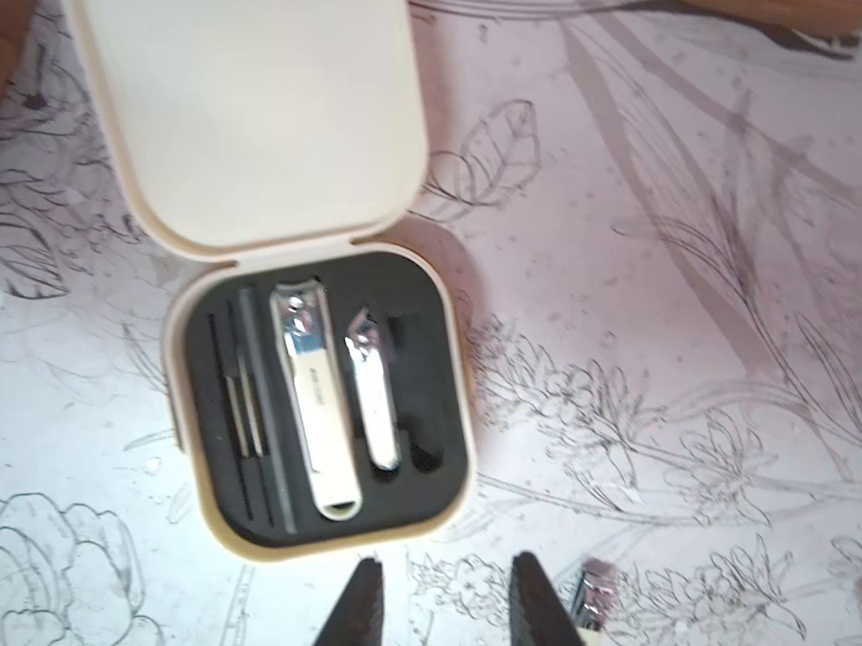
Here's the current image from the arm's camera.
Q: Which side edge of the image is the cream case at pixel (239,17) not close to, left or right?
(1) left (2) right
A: 2
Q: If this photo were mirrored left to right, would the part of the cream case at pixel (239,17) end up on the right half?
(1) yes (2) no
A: 1
